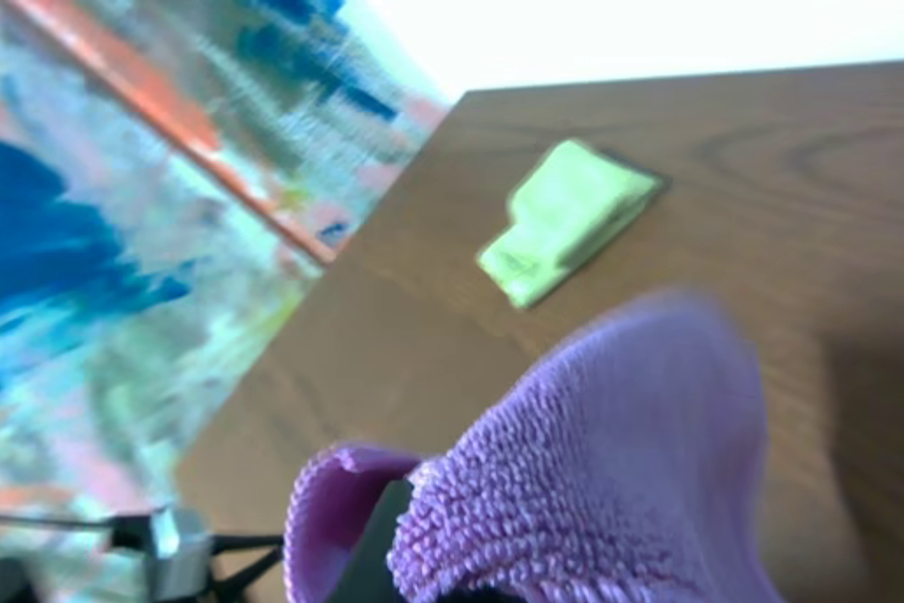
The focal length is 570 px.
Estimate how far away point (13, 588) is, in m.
0.319
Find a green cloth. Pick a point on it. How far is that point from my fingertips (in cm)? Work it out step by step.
Where the fingertips would meet: pixel (414, 522), depth ≈ 9.5 cm
Green cloth: pixel (582, 195), depth ≈ 55.8 cm
Forward = object depth − fingertip depth = 55.8 − 9.5 = 46.3 cm
Right of the fingertips ≈ 16.5 cm
Down from the fingertips ≈ -15.0 cm
Total distance = √(forward² + right² + down²) = √(46.3² + 16.5² + (-15.0)²) = 51.4 cm
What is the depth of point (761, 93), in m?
0.524
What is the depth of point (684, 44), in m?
0.585
